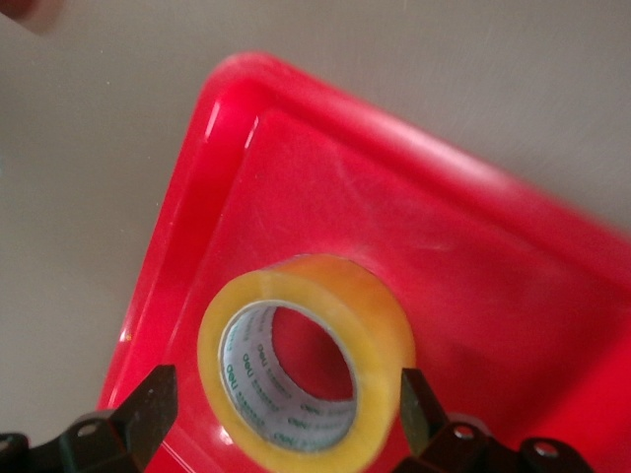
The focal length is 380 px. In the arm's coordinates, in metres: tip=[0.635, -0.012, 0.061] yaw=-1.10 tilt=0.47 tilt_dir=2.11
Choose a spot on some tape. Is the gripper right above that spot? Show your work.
Tape: at (292, 431)
Where the gripper would land: (347, 326)
Error right in the picture ≈ -0.020 m
Error up in the picture ≈ -0.052 m
Picture right, in the arm's axes = (cos(yaw), sin(yaw)) = (cos(-1.10), sin(-1.10)) = (0.454, -0.891)
Picture up, in the arm's axes = (-sin(yaw), cos(yaw)) = (0.891, 0.454)
Move = error right * picture right + error up * picture up = -0.020 * (0.454, -0.891) + (-0.052) * (0.891, 0.454) = (-0.055, -0.006) m
Target = tip + move = (0.635, -0.012) + (-0.055, -0.006) = (0.580, -0.018) m
Length of the move = sqrt((-0.055)^2 + (-0.006)^2) = 0.055 m
Lined up (within 0.02 m)? 0.055 >= 0.02, so no
